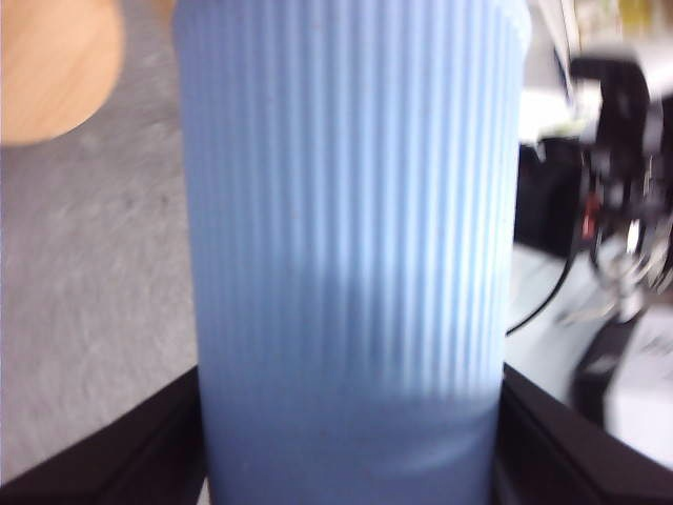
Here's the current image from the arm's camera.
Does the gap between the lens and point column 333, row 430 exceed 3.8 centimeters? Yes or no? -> Yes.
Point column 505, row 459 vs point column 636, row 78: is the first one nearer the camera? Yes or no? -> Yes.
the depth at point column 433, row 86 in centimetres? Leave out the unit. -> 6.9
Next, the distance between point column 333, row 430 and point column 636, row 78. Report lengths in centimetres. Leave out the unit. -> 29.0
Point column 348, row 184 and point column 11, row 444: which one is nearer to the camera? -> point column 348, row 184
